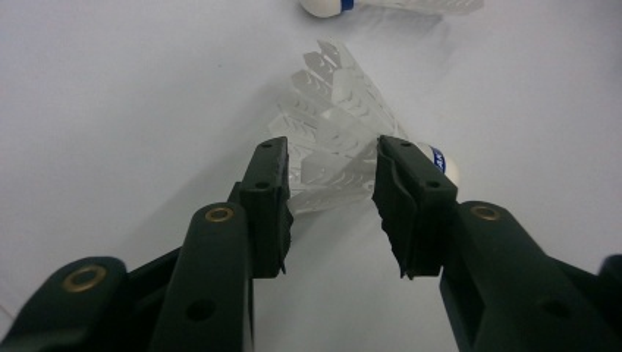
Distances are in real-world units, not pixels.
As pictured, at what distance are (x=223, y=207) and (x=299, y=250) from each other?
6.4 cm

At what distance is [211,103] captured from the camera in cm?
14.0

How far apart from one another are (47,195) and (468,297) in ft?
0.47

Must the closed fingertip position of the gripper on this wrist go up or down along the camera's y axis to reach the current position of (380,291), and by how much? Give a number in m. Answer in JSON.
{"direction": "down", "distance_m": 0.048}

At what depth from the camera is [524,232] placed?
0.07m

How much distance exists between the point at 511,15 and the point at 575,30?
45 millimetres

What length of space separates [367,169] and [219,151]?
0.06 m

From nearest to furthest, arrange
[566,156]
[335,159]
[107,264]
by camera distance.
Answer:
[107,264] < [335,159] < [566,156]

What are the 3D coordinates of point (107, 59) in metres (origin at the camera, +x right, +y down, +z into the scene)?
(-0.087, -0.050, 0.135)

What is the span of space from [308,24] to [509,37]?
0.12 meters

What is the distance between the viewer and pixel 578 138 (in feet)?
0.58

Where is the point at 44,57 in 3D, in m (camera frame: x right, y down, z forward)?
(-0.109, -0.049, 0.130)

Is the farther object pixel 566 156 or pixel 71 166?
pixel 566 156

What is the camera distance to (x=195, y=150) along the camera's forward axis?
135 mm

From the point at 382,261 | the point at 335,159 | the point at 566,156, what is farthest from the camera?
the point at 566,156

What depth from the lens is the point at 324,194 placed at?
12.3 cm

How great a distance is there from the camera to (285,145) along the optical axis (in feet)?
0.34

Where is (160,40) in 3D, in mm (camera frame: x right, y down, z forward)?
(-67, -61, 141)

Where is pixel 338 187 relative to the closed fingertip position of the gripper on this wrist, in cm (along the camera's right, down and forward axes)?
(0.0, 0.2, 1.0)

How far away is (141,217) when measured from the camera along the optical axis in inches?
4.93

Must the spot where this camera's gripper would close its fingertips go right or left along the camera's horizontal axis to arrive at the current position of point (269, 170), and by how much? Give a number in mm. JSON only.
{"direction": "left", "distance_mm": 21}

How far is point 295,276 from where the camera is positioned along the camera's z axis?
133mm

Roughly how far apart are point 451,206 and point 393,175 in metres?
0.02

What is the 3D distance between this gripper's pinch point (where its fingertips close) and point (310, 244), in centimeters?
3.8

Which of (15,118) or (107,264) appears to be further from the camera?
(15,118)

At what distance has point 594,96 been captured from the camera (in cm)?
18.5

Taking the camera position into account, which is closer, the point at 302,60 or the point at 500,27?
the point at 302,60
